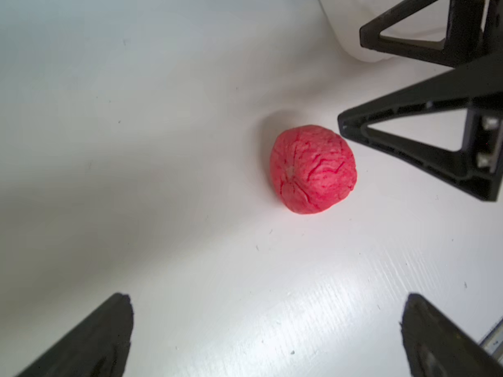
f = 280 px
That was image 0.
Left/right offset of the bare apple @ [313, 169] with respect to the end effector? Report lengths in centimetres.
Right 3.7 centimeters
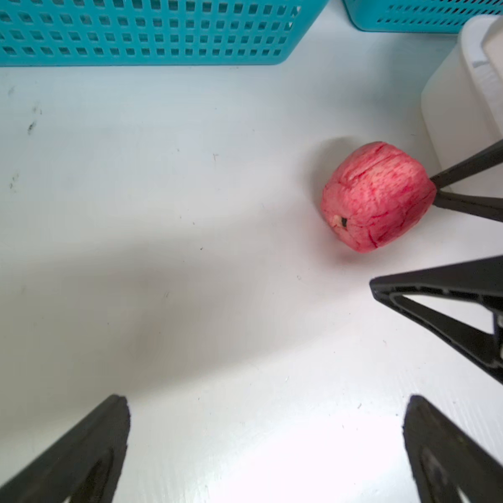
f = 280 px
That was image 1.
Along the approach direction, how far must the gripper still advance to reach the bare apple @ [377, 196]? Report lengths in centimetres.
11.4 centimeters
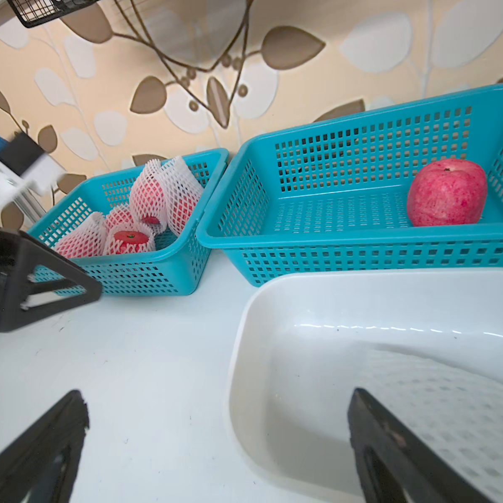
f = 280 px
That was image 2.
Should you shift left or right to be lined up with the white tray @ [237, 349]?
Right
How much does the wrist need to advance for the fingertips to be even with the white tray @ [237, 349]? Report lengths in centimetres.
11.6 centimeters
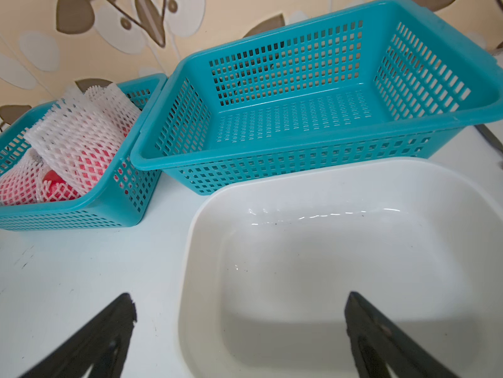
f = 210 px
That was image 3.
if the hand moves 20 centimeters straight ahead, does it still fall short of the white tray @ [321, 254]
No
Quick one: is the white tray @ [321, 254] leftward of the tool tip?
No
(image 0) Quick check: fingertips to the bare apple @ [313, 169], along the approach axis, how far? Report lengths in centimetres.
13.0 centimeters
